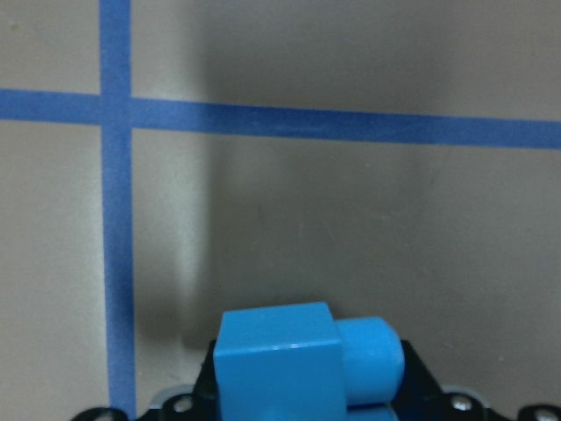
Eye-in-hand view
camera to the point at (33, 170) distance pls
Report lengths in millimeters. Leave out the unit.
135
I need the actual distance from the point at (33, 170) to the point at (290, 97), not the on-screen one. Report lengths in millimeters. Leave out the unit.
89
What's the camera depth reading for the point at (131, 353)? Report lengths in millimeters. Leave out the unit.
149
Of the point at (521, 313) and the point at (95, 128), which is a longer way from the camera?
point at (521, 313)
